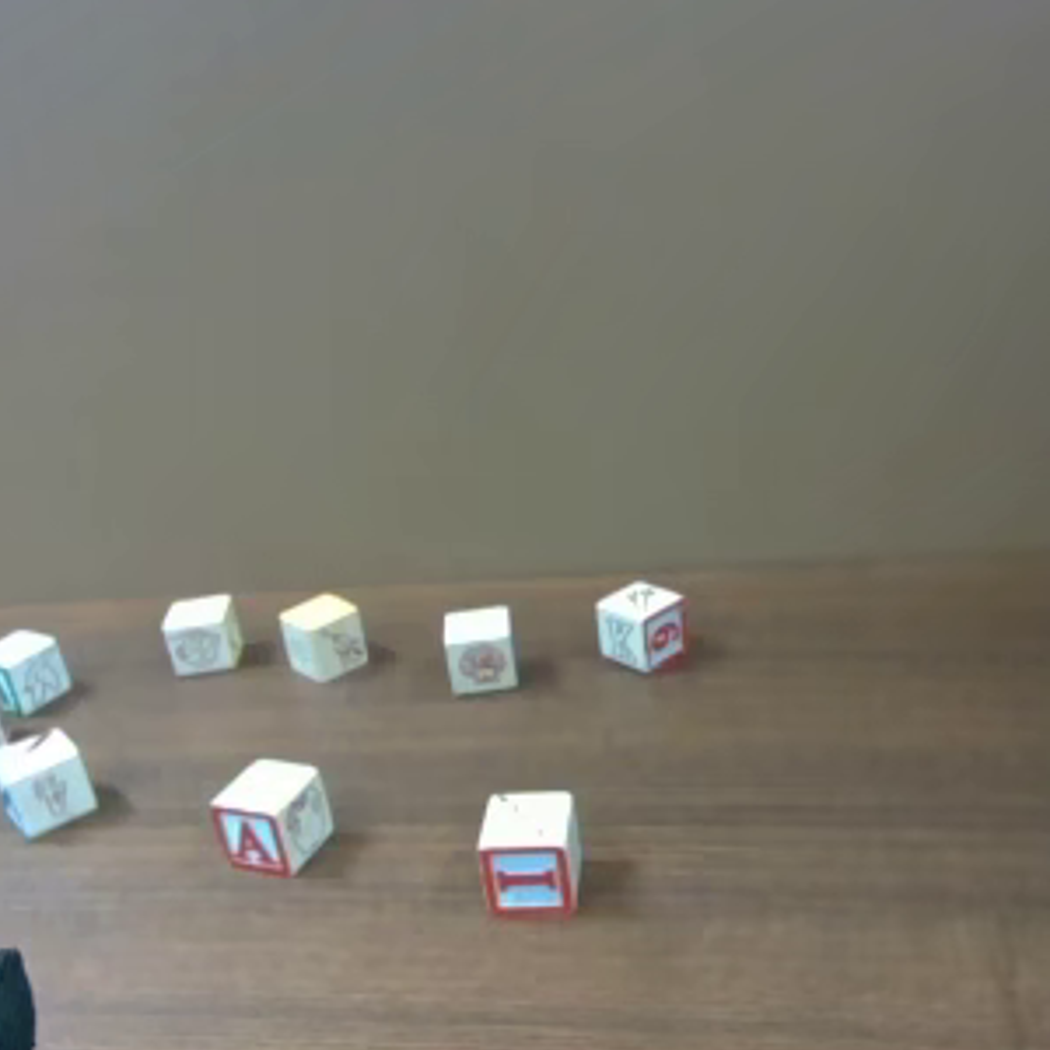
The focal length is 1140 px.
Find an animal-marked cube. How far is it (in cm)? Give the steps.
Pixel: (267, 810)
Edge pixels: (231, 861), (317, 774)
Size in the image = √((317 - 231)² + (861 - 774)²) = 122 px
Physical size ≈ 4.6 cm
Distance = focal length × physical size / size in the image = 1140 × 4.6 / 122 = 43.0 cm
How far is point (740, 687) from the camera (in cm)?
50.4
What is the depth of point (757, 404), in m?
0.580
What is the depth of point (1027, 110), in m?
0.502
